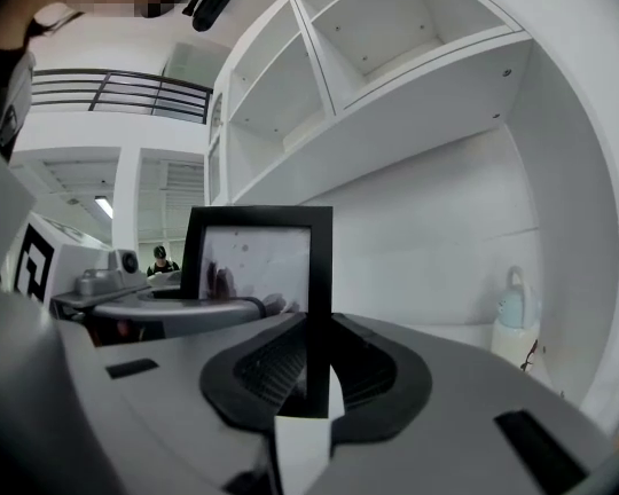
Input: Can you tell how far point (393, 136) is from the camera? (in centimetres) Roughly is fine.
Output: 25
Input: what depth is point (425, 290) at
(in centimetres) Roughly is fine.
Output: 37
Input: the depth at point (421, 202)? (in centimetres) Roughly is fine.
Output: 36
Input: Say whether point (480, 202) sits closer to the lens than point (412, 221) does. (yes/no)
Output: Yes.
